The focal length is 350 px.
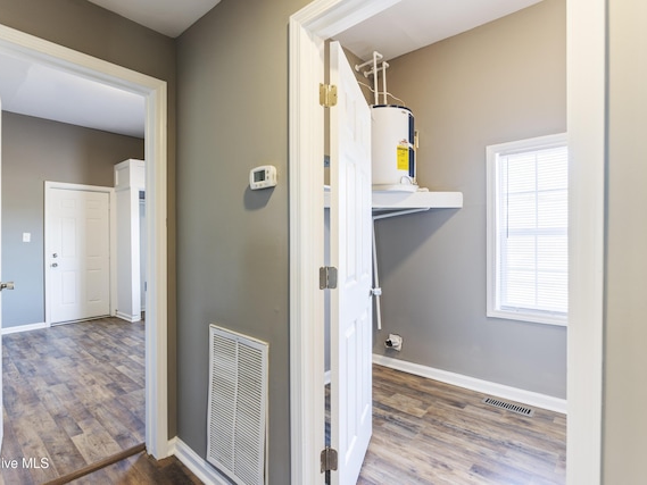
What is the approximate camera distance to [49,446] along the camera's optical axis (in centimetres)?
203

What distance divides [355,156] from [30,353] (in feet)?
13.7

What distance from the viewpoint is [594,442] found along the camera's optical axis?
79cm

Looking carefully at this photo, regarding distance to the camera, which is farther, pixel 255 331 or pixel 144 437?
pixel 144 437

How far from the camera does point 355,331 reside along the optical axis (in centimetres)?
174

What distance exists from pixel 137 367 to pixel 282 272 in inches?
107

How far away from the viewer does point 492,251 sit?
9.08 ft

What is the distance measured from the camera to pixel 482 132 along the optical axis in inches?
109

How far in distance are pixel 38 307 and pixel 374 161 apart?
4.90 m

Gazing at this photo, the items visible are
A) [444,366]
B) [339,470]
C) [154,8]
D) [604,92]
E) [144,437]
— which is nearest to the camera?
[604,92]

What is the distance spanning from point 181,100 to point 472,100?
2208 millimetres

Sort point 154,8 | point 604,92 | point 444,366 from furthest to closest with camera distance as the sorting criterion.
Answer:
point 444,366
point 154,8
point 604,92

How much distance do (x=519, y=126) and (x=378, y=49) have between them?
4.46 ft

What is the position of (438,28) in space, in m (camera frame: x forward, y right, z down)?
(2.78, 0.91, -1.70)

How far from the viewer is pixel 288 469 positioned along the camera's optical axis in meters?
1.43

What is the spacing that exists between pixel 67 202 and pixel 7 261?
41.5 inches

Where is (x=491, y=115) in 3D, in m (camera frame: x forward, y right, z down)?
(2.74, 1.30, -0.99)

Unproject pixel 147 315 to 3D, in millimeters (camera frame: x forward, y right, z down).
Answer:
(2029, -1056, 435)

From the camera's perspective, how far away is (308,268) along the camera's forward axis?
54.0 inches

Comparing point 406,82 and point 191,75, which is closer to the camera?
point 191,75

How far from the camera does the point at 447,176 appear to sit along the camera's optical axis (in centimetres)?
297

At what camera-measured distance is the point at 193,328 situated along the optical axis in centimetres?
194

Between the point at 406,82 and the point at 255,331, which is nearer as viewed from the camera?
the point at 255,331
